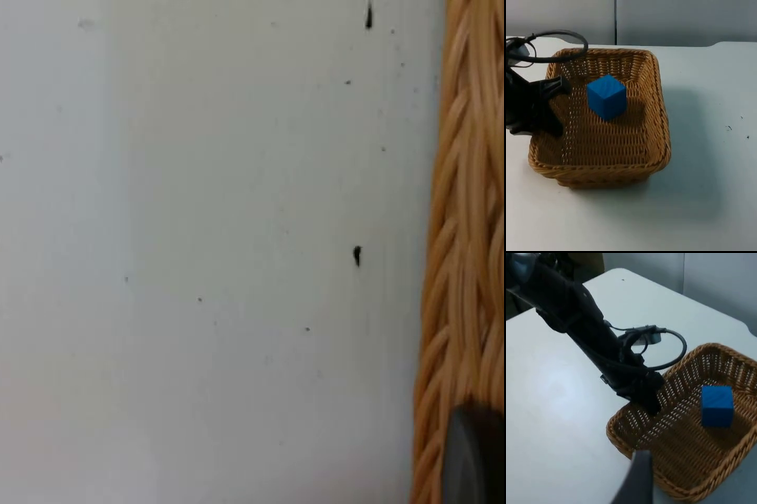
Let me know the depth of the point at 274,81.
5.5 inches.
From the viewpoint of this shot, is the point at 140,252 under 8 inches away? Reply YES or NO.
YES.
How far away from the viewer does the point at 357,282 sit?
5.9 inches.
